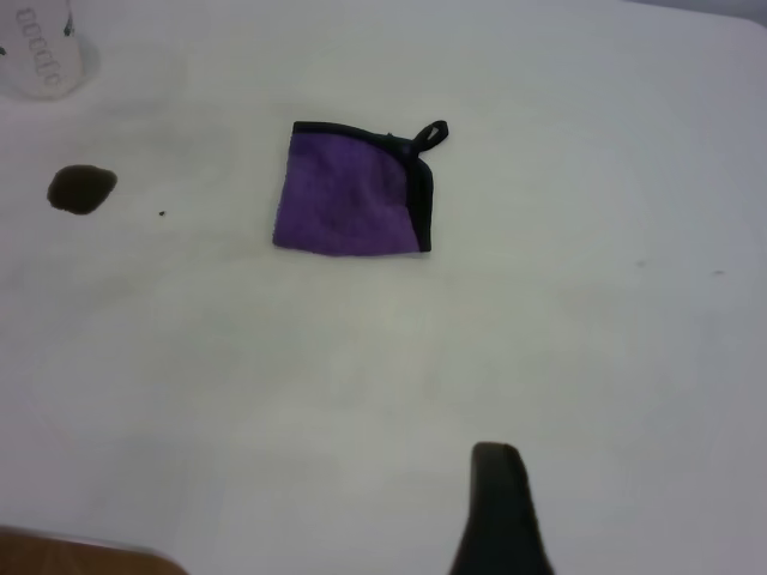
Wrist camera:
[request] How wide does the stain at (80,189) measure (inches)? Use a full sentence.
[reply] Width-wise, the stain at (80,189) comes in at 1.9 inches.
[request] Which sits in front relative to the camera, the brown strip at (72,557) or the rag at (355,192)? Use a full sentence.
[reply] Comparing the brown strip at (72,557) with the rag at (355,192), the nearer to the camera is the brown strip.
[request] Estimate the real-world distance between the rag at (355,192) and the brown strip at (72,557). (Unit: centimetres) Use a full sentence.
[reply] Taking depth into account, the rag at (355,192) and the brown strip at (72,557) are 31.8 centimetres apart.
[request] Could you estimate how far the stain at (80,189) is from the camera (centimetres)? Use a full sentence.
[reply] The estimated depth of the stain at (80,189) from the camera is 58.0 centimetres.
